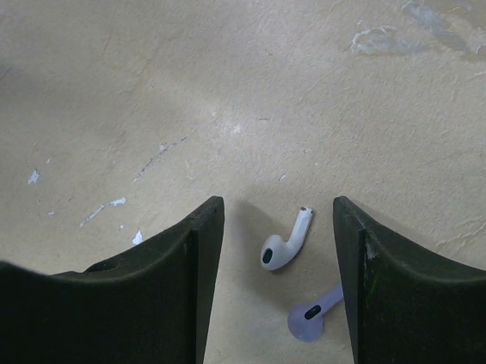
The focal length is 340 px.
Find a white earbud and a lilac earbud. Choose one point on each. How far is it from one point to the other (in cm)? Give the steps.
White earbud: pixel (278, 251), depth ≈ 15.8 cm
Lilac earbud: pixel (304, 320), depth ≈ 15.2 cm
Gap in the image plane ≈ 3.2 cm
Depth gap = 15.8 - 15.2 = 0.6 cm
Straight-line distance = sqrt(gap in the image plane^2 + depth gap^2) = sqrt(3.2^2 + 0.6^2) = 3.3 cm
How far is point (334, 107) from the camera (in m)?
0.157
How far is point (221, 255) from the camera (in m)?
0.164
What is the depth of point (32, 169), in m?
0.184
